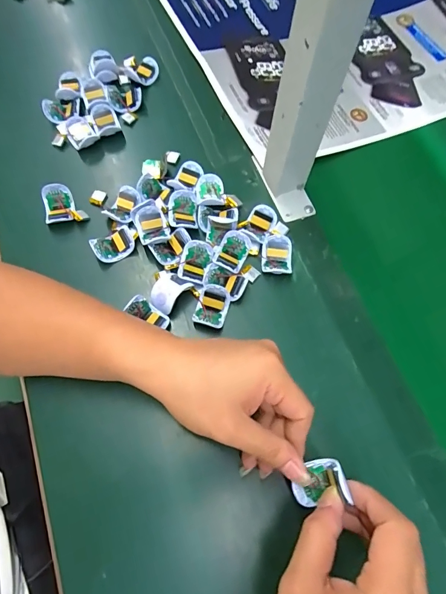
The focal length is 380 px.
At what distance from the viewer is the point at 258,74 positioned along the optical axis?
19.82 inches

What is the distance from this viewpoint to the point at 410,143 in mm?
492

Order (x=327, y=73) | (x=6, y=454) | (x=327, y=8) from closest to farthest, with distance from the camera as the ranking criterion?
1. (x=327, y=8)
2. (x=327, y=73)
3. (x=6, y=454)

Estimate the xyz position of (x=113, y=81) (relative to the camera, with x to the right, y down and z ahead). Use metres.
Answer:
(-0.140, -0.276, 0.483)

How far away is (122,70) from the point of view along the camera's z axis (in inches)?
19.12

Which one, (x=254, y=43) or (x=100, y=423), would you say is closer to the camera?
(x=100, y=423)

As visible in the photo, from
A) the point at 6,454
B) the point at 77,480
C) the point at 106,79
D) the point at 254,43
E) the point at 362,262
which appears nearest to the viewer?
the point at 77,480

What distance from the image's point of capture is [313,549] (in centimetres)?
23.4

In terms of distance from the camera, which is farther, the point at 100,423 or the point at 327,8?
the point at 100,423

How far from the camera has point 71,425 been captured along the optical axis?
0.354m

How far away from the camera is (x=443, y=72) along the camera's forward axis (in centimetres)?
52.3

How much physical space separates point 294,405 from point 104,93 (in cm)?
43.5

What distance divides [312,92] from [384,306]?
0.420 m

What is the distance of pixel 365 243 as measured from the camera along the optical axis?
0.576 metres

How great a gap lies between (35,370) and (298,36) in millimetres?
331

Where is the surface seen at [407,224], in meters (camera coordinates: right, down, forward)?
(0.275, -0.109, 0.562)

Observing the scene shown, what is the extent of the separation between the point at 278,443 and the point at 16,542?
0.969 ft

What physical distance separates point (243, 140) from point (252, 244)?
147 millimetres

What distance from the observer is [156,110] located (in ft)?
1.562

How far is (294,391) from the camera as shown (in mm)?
273

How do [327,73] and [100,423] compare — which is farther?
[100,423]

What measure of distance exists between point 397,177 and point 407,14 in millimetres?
271

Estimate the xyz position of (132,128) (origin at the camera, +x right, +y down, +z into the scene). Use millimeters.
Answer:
(-113, -209, 468)
